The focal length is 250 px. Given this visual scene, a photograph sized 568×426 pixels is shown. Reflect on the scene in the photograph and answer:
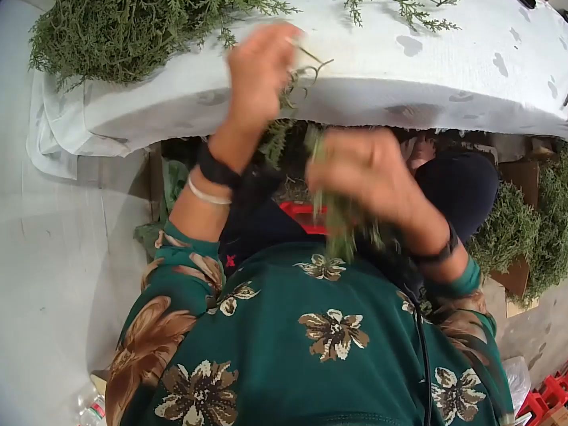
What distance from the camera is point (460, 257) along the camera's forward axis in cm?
24.1

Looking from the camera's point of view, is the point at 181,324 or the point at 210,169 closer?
the point at 181,324

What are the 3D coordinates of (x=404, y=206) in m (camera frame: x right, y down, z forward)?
(0.101, -0.006, 0.188)

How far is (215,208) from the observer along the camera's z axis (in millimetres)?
301

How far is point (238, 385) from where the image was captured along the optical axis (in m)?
0.15

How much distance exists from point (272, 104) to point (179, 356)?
25.8 centimetres

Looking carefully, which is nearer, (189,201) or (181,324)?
(181,324)

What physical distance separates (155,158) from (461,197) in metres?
1.31

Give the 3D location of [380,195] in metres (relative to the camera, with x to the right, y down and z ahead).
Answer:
(0.074, -0.014, 0.178)

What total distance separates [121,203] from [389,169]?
113.6 centimetres

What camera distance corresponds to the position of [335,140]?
18.5 centimetres

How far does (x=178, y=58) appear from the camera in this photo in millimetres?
348

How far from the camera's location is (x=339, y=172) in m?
0.18

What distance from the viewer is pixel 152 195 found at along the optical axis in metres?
1.20

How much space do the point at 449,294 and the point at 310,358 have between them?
8.92 inches

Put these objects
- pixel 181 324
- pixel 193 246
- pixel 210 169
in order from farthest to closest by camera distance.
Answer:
pixel 193 246
pixel 210 169
pixel 181 324

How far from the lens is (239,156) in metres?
0.27

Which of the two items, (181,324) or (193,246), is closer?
(181,324)

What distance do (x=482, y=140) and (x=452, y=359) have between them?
133.4 centimetres

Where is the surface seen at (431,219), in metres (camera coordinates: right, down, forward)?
(0.143, 0.006, 0.207)

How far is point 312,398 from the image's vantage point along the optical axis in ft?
0.45

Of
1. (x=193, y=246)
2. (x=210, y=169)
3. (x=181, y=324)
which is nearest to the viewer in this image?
(x=181, y=324)

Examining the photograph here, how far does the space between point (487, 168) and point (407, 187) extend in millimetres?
271
